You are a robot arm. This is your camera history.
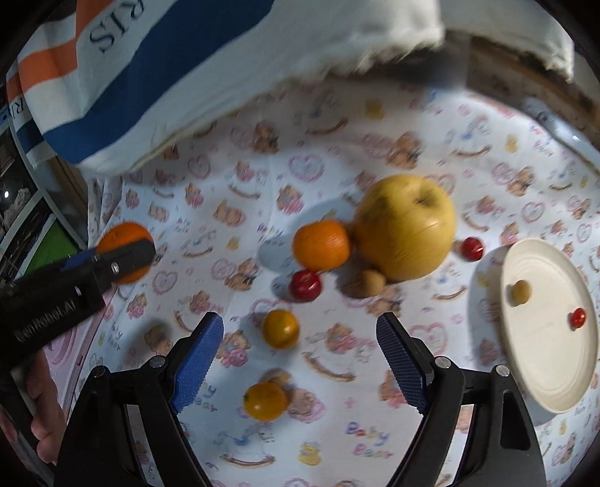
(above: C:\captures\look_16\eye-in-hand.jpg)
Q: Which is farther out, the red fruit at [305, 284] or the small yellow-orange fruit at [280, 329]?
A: the red fruit
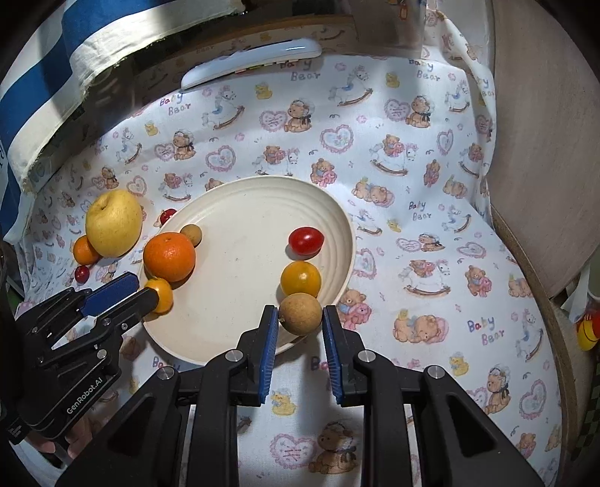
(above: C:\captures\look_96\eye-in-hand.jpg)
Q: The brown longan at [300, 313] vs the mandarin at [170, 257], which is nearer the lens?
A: the brown longan
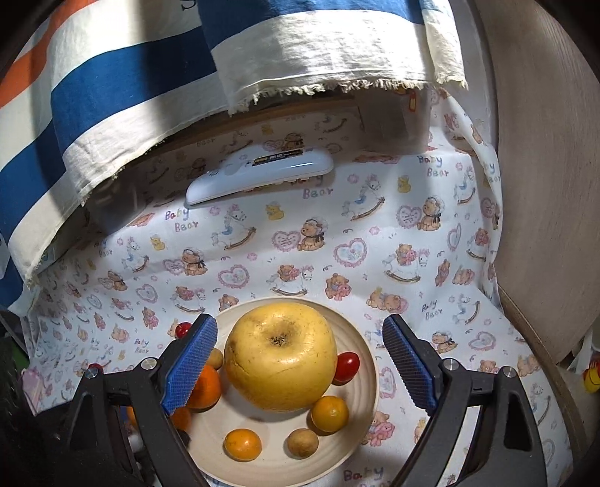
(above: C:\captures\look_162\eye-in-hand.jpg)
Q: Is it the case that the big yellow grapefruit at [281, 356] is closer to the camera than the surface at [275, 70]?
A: nope
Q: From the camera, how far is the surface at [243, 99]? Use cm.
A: approx. 12.1 centimetres
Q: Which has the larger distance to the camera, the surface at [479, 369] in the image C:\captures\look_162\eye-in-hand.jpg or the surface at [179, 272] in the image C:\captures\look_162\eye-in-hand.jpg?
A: the surface at [179, 272] in the image C:\captures\look_162\eye-in-hand.jpg
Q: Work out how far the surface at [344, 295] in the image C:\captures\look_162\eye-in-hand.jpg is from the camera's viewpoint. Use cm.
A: approx. 26.4 centimetres
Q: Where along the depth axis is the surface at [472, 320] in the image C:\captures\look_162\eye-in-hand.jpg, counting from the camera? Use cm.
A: approx. 21.3 centimetres
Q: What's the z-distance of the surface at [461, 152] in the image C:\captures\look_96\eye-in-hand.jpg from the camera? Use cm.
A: approx. 21.6 centimetres
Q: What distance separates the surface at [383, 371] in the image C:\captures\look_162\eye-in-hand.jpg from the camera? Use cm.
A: approx. 18.6 centimetres
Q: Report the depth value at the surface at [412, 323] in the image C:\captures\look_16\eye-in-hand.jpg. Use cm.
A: approx. 16.4 centimetres
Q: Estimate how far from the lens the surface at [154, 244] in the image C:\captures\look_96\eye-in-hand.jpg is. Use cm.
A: approx. 17.2 centimetres
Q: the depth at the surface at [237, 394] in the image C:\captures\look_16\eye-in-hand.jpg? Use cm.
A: approx. 14.5 centimetres
